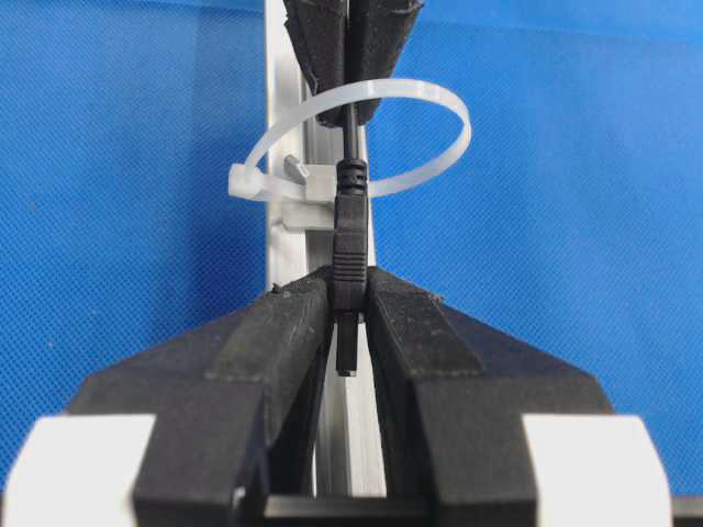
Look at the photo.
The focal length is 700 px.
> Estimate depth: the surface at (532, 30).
27.1 cm
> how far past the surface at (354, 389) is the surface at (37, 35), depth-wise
6.8 cm
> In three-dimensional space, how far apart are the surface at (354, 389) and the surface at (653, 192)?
13.6 cm
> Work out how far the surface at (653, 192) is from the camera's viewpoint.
24.0 cm
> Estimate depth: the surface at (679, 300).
22.0 cm
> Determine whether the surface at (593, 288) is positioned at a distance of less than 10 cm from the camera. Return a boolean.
false
